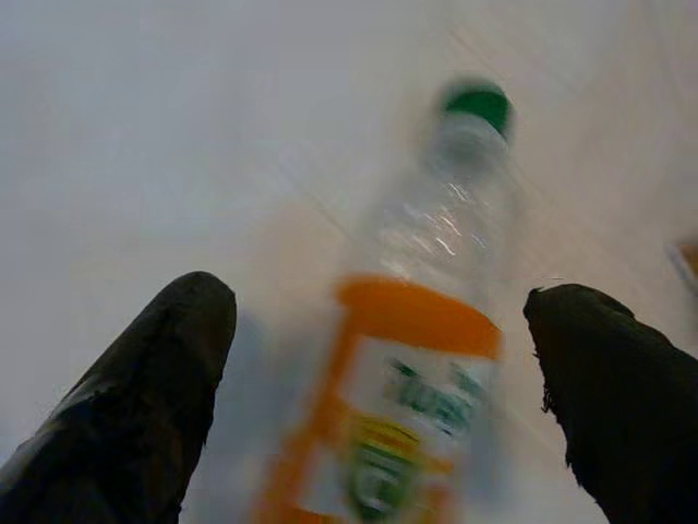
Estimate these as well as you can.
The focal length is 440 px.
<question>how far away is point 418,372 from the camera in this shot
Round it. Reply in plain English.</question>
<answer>Close to 0.12 metres.</answer>
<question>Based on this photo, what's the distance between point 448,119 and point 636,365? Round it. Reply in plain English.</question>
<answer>About 0.12 metres apart.</answer>
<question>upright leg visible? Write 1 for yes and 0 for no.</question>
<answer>0</answer>
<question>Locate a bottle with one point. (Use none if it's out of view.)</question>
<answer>419,360</answer>
